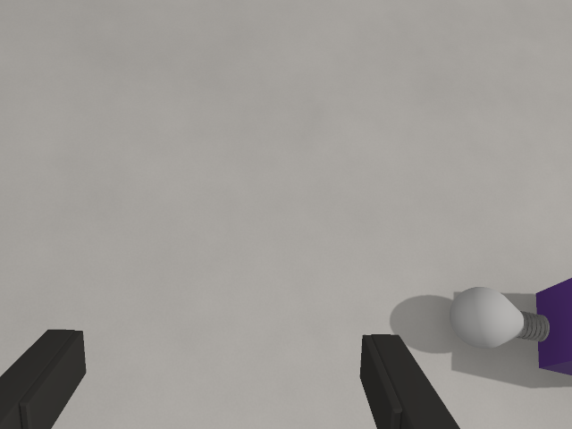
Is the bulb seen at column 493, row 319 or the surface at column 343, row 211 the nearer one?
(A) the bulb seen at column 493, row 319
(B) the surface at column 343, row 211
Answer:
A
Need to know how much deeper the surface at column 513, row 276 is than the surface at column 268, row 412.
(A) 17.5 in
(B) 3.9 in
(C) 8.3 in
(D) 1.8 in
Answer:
D
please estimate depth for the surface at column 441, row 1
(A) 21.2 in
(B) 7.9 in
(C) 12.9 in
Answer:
C
